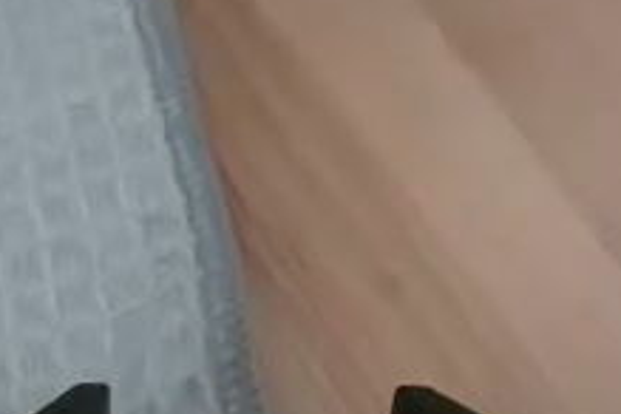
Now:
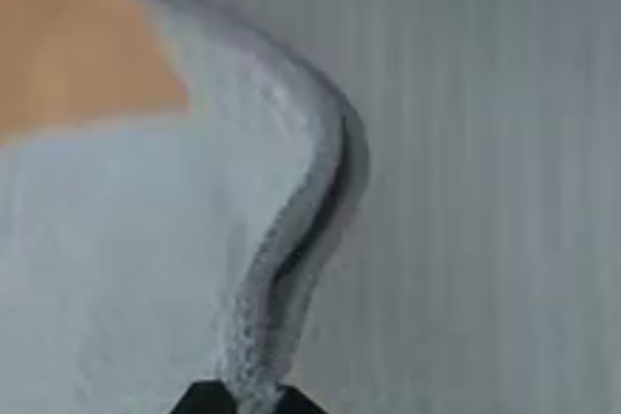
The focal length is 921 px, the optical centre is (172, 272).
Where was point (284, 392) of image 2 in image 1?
on the gripper
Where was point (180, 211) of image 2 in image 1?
out of view
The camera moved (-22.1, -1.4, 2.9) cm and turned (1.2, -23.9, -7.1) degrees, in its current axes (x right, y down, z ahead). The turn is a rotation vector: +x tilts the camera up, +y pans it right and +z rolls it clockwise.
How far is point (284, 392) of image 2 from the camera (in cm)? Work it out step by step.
Match in image 1: it moves with the camera, so can't triangulate
Depth ≈ 9.9 cm
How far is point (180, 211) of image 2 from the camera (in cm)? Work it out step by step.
Match in image 1: out of view, so can't triangulate
Depth ≈ 27.1 cm
